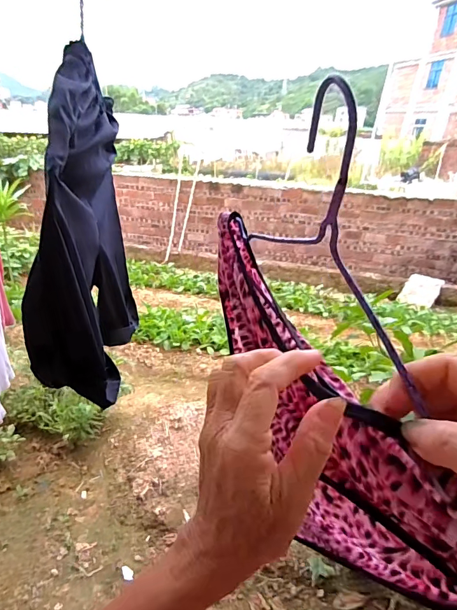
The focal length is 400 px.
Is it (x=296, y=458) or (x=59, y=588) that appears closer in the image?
(x=296, y=458)

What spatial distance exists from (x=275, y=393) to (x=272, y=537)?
0.077 m

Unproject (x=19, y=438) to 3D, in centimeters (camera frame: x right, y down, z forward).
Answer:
(-101.9, 65.5, 175.9)

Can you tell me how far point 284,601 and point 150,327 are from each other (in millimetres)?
1930

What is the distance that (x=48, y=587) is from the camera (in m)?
1.294

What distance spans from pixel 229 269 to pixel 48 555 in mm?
1590

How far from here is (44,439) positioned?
1.845 m

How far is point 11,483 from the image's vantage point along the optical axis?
164.0 centimetres

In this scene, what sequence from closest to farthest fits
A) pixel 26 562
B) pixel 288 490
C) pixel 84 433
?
pixel 288 490 < pixel 26 562 < pixel 84 433

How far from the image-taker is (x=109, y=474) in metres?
1.795

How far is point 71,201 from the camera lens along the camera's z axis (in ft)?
1.133

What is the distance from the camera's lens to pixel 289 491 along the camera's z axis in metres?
0.205

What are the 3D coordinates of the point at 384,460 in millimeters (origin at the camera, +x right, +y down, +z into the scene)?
(89, 92, 237)

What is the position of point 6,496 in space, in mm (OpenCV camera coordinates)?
(-998, 866, 1590)

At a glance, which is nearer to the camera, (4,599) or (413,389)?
(413,389)

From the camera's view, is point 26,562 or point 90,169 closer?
point 90,169

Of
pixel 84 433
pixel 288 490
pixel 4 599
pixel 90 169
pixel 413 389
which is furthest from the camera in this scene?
pixel 84 433

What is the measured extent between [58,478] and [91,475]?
15.1 cm

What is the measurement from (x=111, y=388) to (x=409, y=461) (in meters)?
0.280

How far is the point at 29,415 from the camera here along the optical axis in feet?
6.033

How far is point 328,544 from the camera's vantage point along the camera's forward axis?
1.049 ft

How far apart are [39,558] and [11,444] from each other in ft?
1.796

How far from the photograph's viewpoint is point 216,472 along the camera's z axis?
213 millimetres
